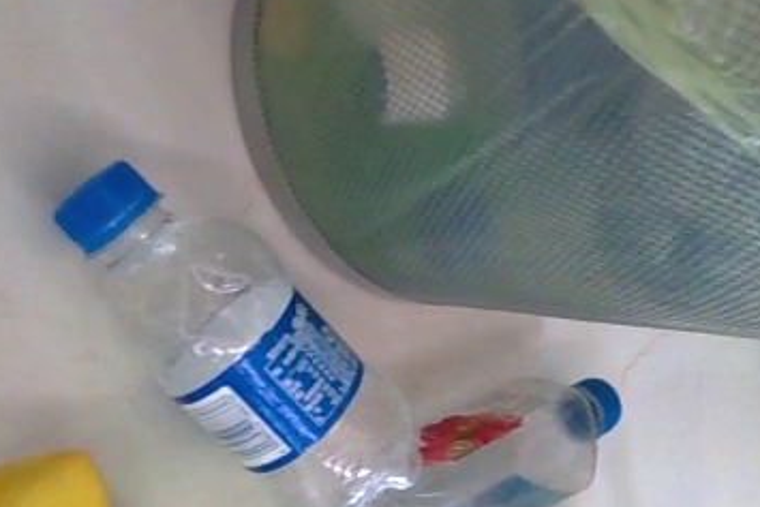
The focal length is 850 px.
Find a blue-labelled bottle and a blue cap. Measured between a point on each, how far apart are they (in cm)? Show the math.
Blue-labelled bottle: at (249, 358), depth ≈ 27.4 cm
Blue cap: at (112, 197), depth ≈ 26.7 cm
Offset across the image ≈ 6.7 cm
Depth offset = 27.4 − 26.7 = 0.7 cm
Distance = √(offset across the image² + depth offset²) = √(6.7² + 0.7²) = 6.7 cm
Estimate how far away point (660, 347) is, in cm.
56.2
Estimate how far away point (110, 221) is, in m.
0.265
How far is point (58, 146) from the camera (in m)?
0.288
